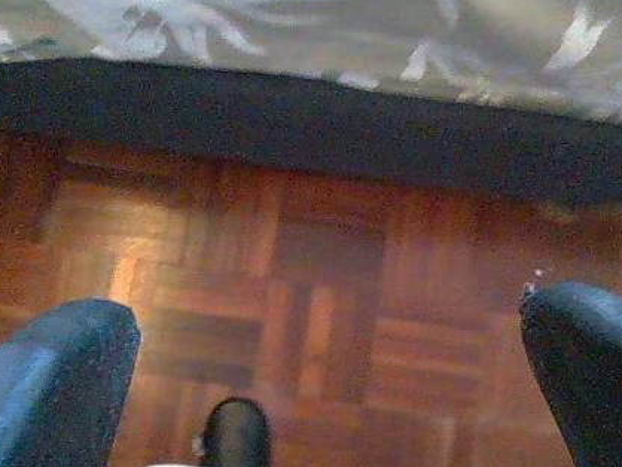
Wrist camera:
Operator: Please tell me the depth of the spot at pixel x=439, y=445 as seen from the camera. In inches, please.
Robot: 26.2 in
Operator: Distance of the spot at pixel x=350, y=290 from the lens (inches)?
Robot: 27.0 in
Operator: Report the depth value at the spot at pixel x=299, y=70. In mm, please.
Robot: 459 mm
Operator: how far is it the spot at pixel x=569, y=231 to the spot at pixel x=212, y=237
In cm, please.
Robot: 41.4 cm
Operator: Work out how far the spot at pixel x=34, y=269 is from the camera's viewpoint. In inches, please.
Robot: 27.7 in
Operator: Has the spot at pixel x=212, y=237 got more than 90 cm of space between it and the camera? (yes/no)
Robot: No
